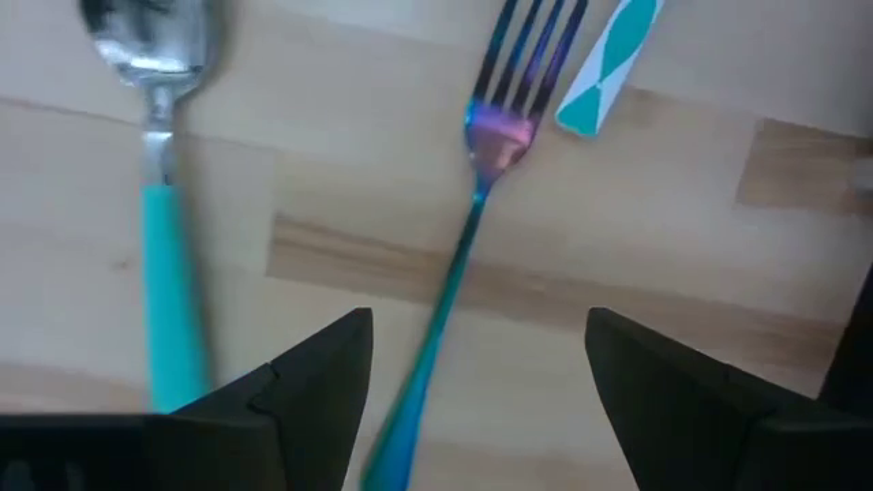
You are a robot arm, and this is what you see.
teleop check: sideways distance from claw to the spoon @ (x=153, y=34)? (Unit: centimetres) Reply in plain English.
To line the gripper up with the spoon @ (x=153, y=34), it needs to move 9.9 cm left.
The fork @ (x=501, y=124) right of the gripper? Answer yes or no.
Yes
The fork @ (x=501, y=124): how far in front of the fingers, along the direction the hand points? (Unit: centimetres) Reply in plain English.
Depth-wise, along the approach, the fork @ (x=501, y=124) lies in front of the fingers by 5.8 cm.
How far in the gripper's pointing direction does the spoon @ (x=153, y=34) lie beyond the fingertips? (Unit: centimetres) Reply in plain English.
Projected onto the approach axis, the distance from the fingertips to the spoon @ (x=153, y=34) comes to 5.5 cm.
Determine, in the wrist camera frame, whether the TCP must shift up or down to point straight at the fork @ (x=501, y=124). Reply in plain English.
Judging by the wrist camera, the tool tip reaches alignment with the fork @ (x=501, y=124) by moving up.
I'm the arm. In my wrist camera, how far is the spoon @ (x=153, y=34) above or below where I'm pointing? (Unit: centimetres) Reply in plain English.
The gripper-frame vertical offset from the gripper line to the spoon @ (x=153, y=34) comes out to 7.0 cm up.
